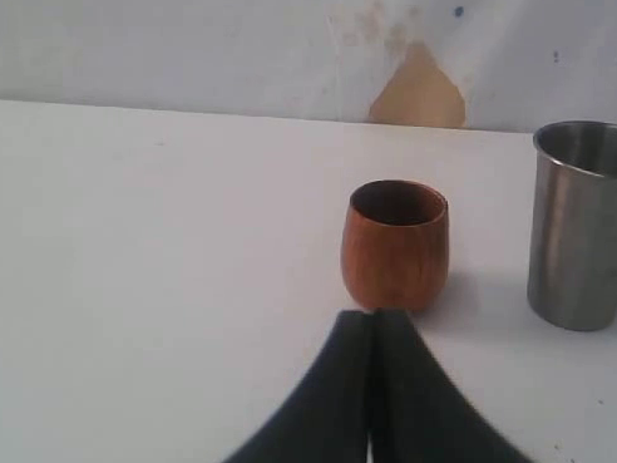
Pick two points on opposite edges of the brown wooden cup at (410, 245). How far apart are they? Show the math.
Physical size: about 6.9 cm
Edge pixels: (341, 245), (448, 245)
Size in the image = 448 - 341 = 107 px
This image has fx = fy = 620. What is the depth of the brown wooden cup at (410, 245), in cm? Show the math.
Depth = focal length * physical size / size in the image = 620 * 6.9 / 107 = 40.0 cm
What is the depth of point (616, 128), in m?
0.402
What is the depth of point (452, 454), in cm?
7.0
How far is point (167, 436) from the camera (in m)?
0.321
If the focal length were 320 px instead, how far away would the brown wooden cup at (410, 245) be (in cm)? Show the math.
Depth = focal length * physical size / size in the image = 320 * 6.9 / 107 = 20.6 cm
